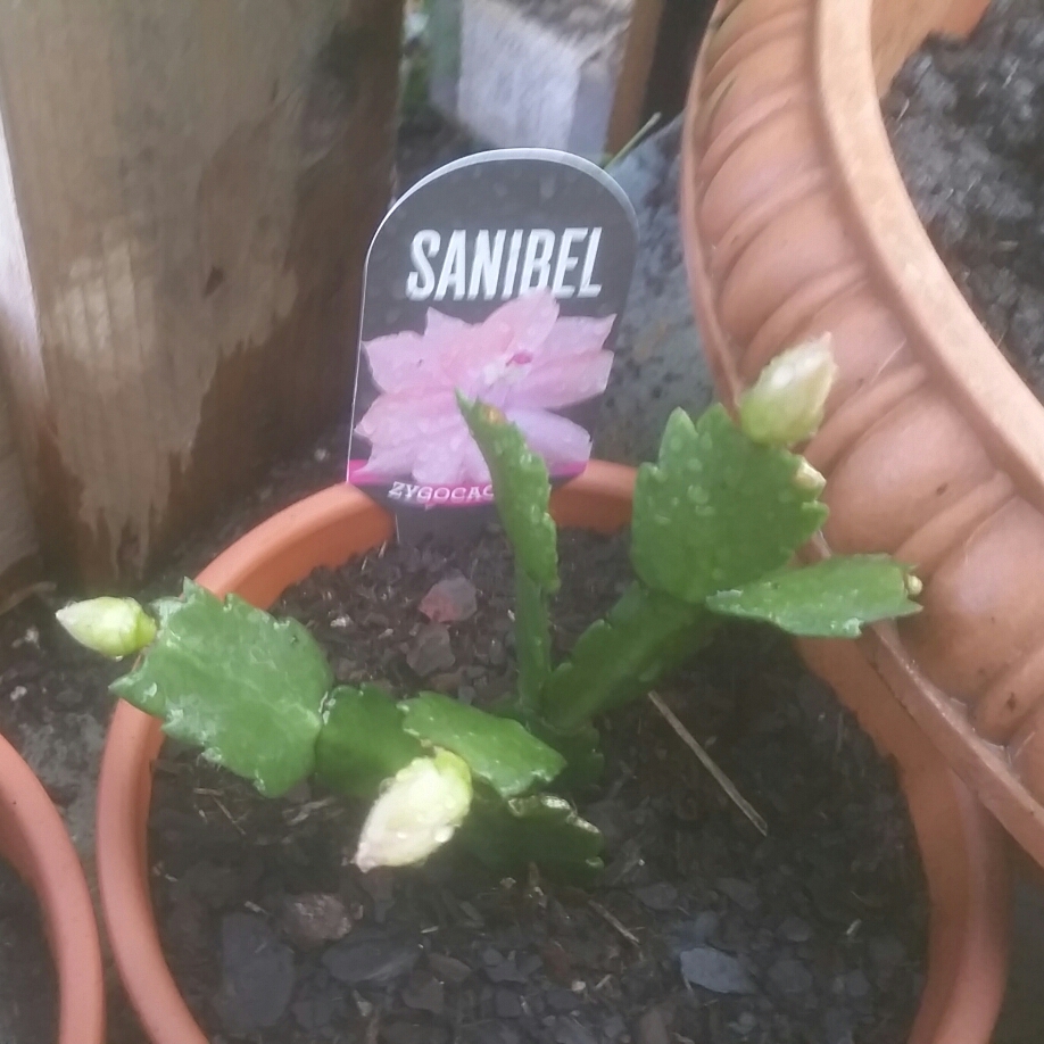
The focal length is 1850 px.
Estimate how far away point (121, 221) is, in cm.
41.7
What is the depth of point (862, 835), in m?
0.45
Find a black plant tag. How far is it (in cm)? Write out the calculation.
Position in the image: (485, 326)
Opposite edges: (399, 535), (563, 152)
Size in pixels = √((563 − 399)² + (535 − 152)²) = 417 px
Real size ≈ 9.0 cm
Distance = focal length × real size / size in pixels = 1850 × 9.0 / 417 = 39.9 cm
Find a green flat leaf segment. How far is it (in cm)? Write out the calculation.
Position in the image: (234, 687)
Opposite edges: (152, 607), (314, 753)
Size in pixels = √((314 − 152)² + (753 − 607)²) = 218 px
Real size ≈ 4.2 cm
Distance = focal length × real size / size in pixels = 1850 × 4.2 / 218 = 35.6 cm
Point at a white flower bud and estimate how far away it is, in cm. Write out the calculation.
Position in the image: (415, 812)
Opposite edges: (362, 870), (464, 761)
Size in pixels = √((464 − 362)² + (870 − 761)²) = 149 px
Real size ≈ 2.6 cm
Distance = focal length × real size / size in pixels = 1850 × 2.6 / 149 = 32.3 cm
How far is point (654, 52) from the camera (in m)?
0.55
